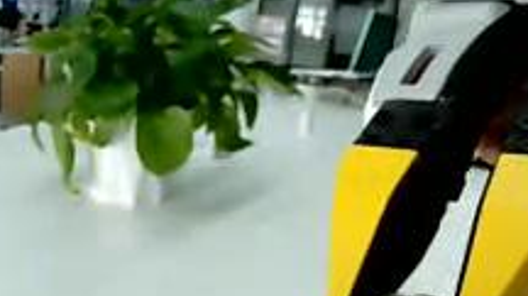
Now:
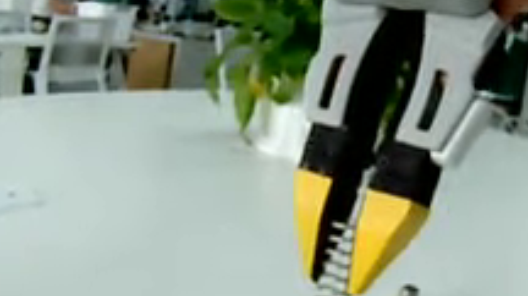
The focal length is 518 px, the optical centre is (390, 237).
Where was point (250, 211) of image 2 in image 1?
[67, 293]
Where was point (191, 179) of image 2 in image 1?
[12, 258]
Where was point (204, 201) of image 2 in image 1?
[20, 289]
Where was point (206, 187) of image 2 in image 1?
[26, 265]
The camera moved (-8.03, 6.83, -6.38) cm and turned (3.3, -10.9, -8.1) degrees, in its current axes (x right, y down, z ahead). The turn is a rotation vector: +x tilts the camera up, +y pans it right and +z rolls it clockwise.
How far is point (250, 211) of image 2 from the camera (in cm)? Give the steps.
Same point in image 1: (67, 293)
Lens distortion: too large to triangulate
Depth: about 53.0 cm
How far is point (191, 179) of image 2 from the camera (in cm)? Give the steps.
Same point in image 1: (12, 258)
Lens distortion: too large to triangulate
Depth: about 58.0 cm
